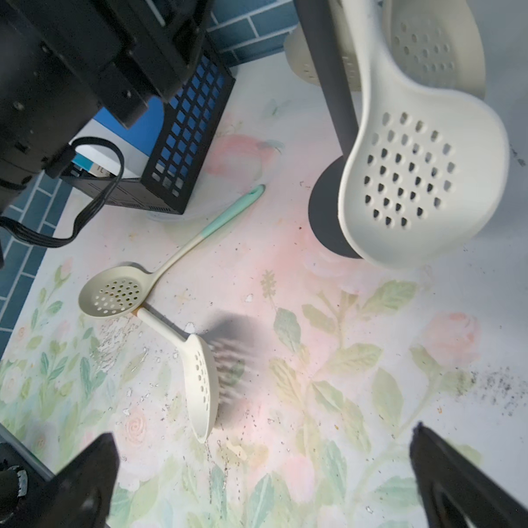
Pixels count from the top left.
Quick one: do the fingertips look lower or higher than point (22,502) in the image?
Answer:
In the image, the fingertips appear higher than point (22,502).
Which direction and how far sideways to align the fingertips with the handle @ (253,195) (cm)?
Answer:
0.7 cm to the left, roughly.
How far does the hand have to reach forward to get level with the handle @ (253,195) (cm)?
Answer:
Around 37.3 cm to go.
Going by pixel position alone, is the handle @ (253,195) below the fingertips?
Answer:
No.
